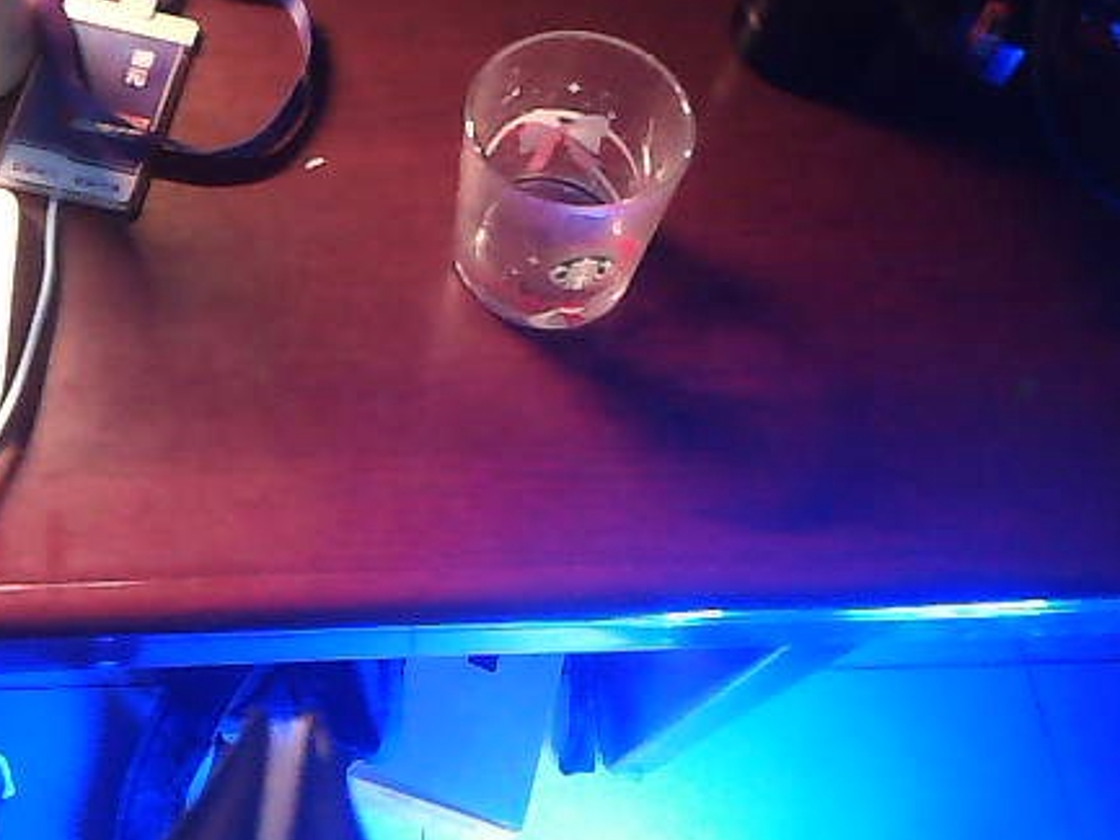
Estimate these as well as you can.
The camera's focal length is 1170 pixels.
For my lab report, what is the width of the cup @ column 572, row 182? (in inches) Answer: Around 3.0 inches
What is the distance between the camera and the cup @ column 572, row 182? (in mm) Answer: Around 459 millimetres
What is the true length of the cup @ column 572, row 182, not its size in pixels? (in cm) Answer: Around 11.4 centimetres
